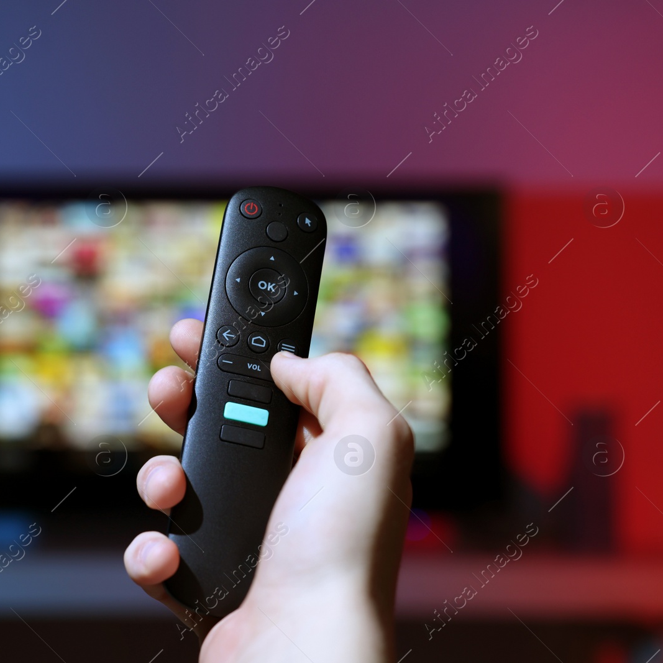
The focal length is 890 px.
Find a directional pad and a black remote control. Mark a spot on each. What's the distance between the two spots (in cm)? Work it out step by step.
Directional pad: at (266, 286), depth ≈ 32.1 cm
Black remote control: at (245, 393), depth ≈ 31.2 cm
Gap in the image plane ≈ 3.9 cm
Depth gap = 32.1 - 31.2 = 0.9 cm
Straight-line distance = √(gap in the image plane² + depth gap²) = √(3.9² + 0.9²) = 4.0 cm
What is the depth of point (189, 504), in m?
0.302
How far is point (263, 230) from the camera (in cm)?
32.7
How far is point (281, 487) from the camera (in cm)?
30.4
